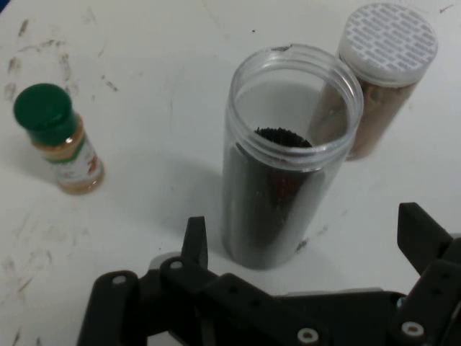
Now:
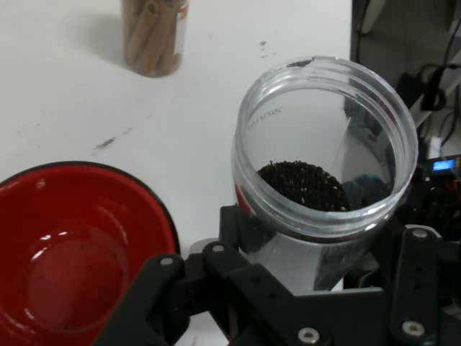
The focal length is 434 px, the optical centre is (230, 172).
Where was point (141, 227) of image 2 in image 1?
out of view
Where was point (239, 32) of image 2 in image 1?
[445, 101]
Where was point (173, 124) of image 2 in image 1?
[375, 223]
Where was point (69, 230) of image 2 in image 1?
out of view
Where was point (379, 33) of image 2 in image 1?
out of view
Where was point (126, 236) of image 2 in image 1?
out of view
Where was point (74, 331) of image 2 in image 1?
out of view
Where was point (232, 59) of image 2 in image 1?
[440, 136]
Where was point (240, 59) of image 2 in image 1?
[450, 136]
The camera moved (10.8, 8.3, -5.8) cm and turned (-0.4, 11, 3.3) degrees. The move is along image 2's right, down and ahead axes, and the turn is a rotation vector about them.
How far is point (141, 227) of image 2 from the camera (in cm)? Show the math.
In image 1: out of view, so can't triangulate
Depth ≈ 34.2 cm
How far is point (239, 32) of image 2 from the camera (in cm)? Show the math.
In image 1: (445, 101)
Lens distortion: small
Without the rotation = (445, 101) rotated by (0.4, -11, -3.3) degrees = (345, 94)
Disparity in x = 345 - 239 = 106 px
Pixels from centre = 345 - 230 = 115 px
Depth = (focal length × move right - pixels from centre × move ahead) / disparity = (434 × 10.8 - 115 × (-5.8)) / 106 = (4687.2 - (-667)) / 106 = 5354.2 / 106 = 50.5 cm
